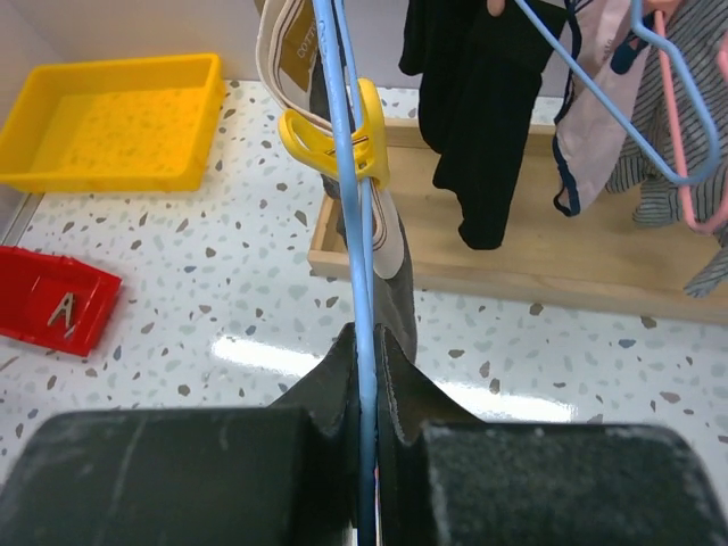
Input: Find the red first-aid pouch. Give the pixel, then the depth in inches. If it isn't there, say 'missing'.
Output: missing
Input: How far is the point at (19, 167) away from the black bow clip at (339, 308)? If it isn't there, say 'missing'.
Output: missing
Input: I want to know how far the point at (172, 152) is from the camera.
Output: 29.7 in.
